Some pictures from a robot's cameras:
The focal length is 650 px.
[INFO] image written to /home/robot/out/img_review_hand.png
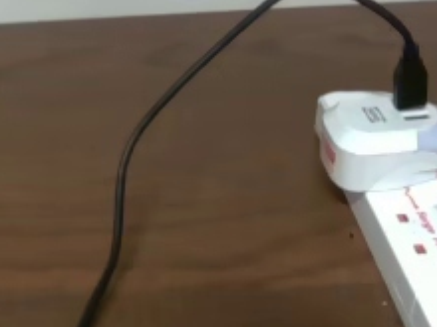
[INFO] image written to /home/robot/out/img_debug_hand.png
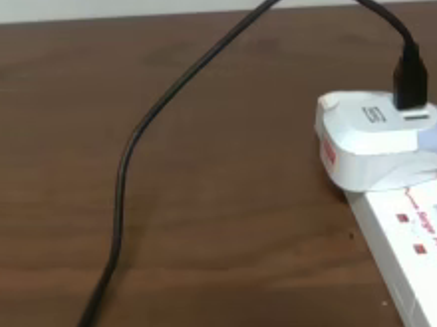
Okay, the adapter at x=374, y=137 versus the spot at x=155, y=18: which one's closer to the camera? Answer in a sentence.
Weighing the adapter at x=374, y=137 against the spot at x=155, y=18 for camera distance, the nearer is the adapter at x=374, y=137.
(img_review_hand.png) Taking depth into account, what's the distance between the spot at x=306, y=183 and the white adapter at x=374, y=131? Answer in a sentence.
As the crow flies, the spot at x=306, y=183 to the white adapter at x=374, y=131 is 6.6 centimeters.
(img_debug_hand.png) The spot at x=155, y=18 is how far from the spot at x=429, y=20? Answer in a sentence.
The Euclidean distance from the spot at x=429, y=20 to the spot at x=155, y=18 measures 24.9 centimeters.
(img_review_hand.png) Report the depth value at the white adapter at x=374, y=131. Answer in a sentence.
Looking through the camera, the white adapter at x=374, y=131 is about 34.0 centimeters away.
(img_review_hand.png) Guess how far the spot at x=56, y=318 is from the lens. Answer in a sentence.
The spot at x=56, y=318 has a depth from the camera of 30.8 centimeters.
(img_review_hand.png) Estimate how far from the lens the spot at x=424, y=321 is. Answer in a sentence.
The distance from the camera to the spot at x=424, y=321 is 28.5 centimeters.
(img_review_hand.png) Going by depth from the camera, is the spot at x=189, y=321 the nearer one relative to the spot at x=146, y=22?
Yes.
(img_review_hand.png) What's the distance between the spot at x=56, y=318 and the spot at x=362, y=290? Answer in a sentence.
The Euclidean distance from the spot at x=56, y=318 to the spot at x=362, y=290 measures 14.8 centimeters.
